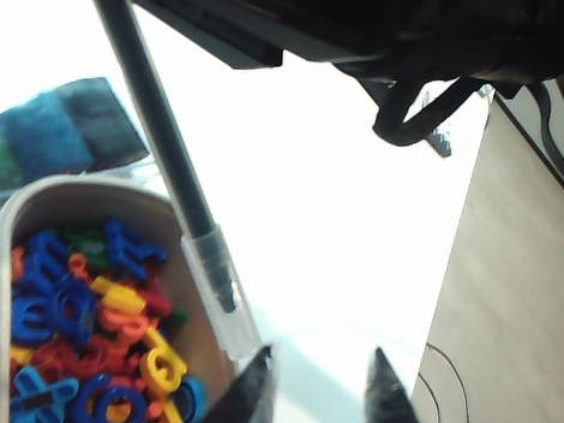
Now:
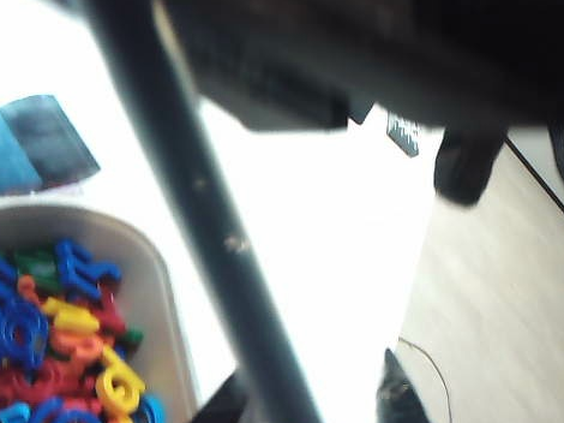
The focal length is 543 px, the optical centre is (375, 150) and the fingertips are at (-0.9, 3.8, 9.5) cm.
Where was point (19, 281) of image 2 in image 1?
[70, 259]
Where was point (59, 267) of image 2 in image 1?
[108, 246]
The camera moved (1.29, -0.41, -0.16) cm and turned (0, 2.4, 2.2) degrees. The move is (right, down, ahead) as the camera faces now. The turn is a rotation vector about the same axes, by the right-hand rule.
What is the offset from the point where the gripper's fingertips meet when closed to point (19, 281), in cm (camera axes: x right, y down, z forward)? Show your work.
Same point in image 1: (70, 259)
Lens distortion: small
Without the rotation = (70, 259) rotated by (0, -2.4, -2.2) degrees = (44, 274)
Parallax in x = 44 - 19 = 25 px
Pixels from centre = 44 - 375 = -331 px
Depth = (focal length * move right - pixels from centre * move ahead) / parallax = (543 * 1.29 - (-331) * (-0.16)) / 25 = (700.47 - 52.96) / 25 = 647.51 / 25 = 25.9 cm
Right of the camera: about -16.8 cm
Down from the camera: about 6.2 cm
From the fingertips = (right, down, depth) - fingertips = (-16.8, 6.2, 25.9) - (-0.9, 3.8, 9.5) = (-15.9, 2.4, 16.4) cm
If I closed now, would that point be between the fingertips? no
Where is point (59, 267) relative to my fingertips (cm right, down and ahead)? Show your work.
Same point in image 1: (108, 246)
Lens distortion: small
Without the rotation = (108, 246) rotated by (0, -2.4, -2.2) degrees = (83, 259)
Parallax in x = 83 - 59 = 24 px
Pixels from centre = 83 - 375 = -292 px
Depth = (focal length * move right - pixels from centre * move ahead) / parallax = (543 * 1.29 - (-292) * (-0.16)) / 24 = (700.47 - 46.72) / 24 = 653.75 / 24 = 27.2 cm
Right of the camera = (x - centre x) * depth / focal length = (59 - 375) * 27.2 / 543 = -15.8 cm
Down from the camera = (y - centre y) * depth / focal length = (267 - 150) * 27.2 / 543 = 5.9 cm
From the fingertips = (right, down, depth) - fingertips = (-15.8, 5.9, 27.2) - (-0.9, 3.8, 9.5) = (-14.9, 2.1, 17.7) cm
If I closed now, would that point be between the fingertips? no
